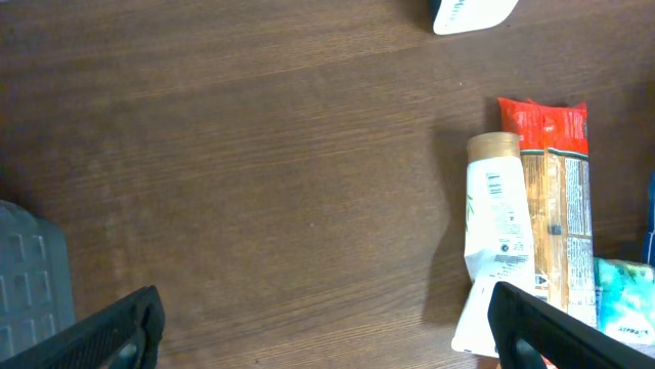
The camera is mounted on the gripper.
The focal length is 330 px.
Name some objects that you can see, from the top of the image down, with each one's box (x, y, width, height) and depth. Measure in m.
1. red plastic food package: [498, 98, 99, 229]; 0.331 m
2. white plastic container: [451, 132, 84, 225]; 0.312 m
3. gray plastic basket: [0, 201, 75, 160]; 0.274 m
4. teal plastic package: [595, 258, 60, 87]; 0.313 m

